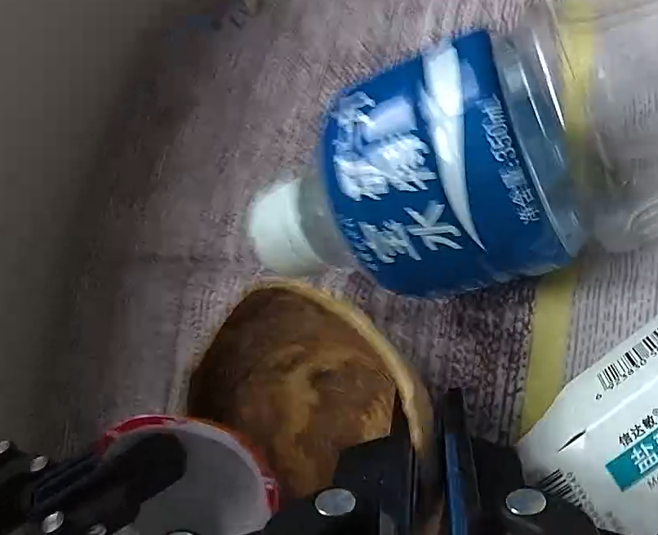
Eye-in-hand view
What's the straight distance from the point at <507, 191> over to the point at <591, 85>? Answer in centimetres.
I get 2.7 centimetres.

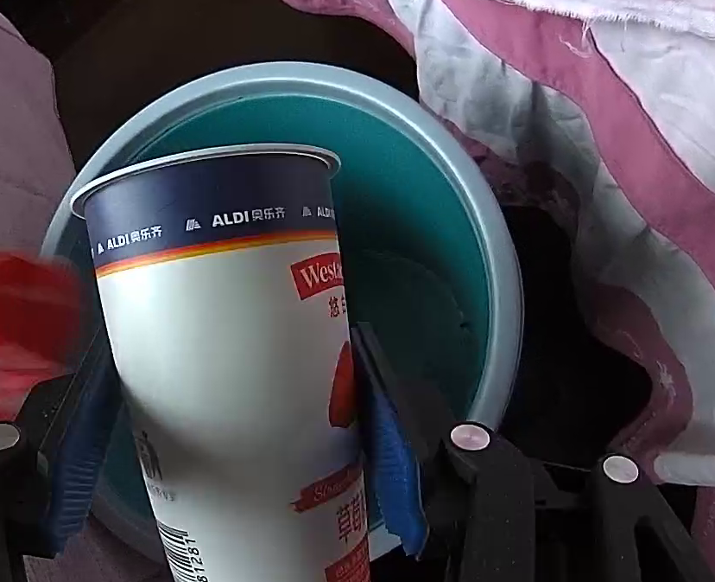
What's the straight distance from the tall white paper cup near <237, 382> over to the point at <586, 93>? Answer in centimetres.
I get 20.5 centimetres.

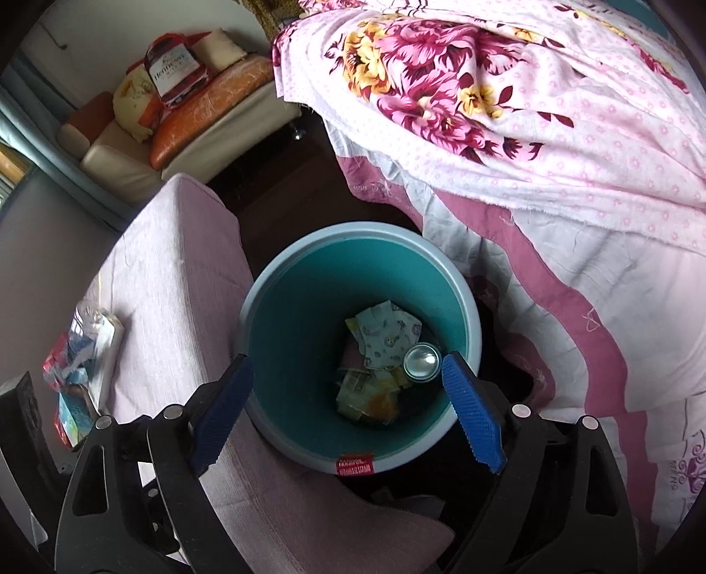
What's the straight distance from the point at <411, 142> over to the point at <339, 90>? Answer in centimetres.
I get 14.9 centimetres.

